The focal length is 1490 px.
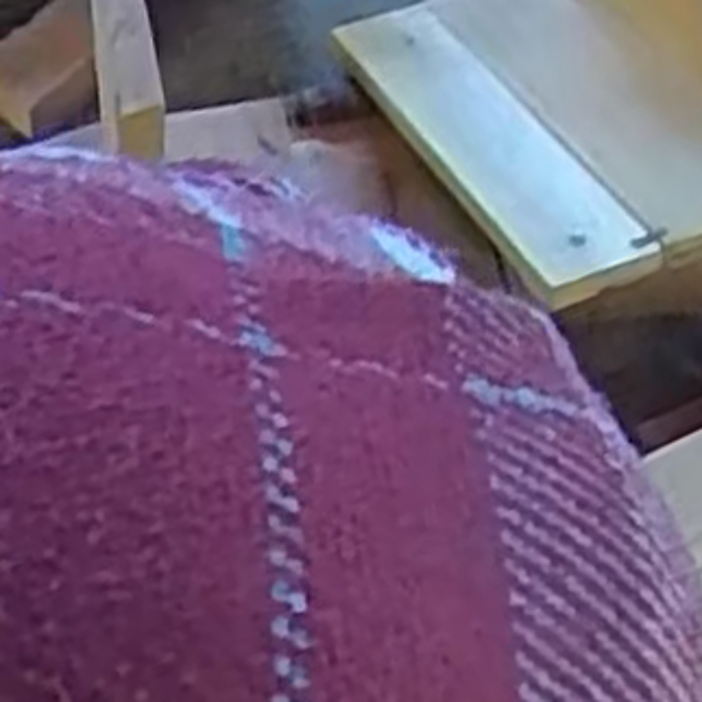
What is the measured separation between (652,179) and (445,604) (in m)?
0.564

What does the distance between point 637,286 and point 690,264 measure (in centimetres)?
2.4

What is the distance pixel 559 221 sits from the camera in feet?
2.004

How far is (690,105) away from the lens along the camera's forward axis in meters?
0.654

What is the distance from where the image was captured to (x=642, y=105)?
2.172 ft

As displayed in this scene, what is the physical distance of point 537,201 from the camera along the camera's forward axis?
62.0 cm

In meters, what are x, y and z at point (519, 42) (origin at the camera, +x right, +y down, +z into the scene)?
(0.080, -0.146, 0.698)

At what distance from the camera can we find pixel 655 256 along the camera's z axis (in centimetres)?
59.9

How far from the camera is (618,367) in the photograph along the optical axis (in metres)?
0.671

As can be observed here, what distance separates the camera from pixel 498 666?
0.098 metres

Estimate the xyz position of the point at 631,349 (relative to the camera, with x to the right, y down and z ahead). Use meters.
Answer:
(0.125, -0.001, 0.669)

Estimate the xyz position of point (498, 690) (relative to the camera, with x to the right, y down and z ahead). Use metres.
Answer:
(0.009, 0.021, 0.097)

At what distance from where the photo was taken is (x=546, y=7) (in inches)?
28.19

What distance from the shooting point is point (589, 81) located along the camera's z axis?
675 millimetres
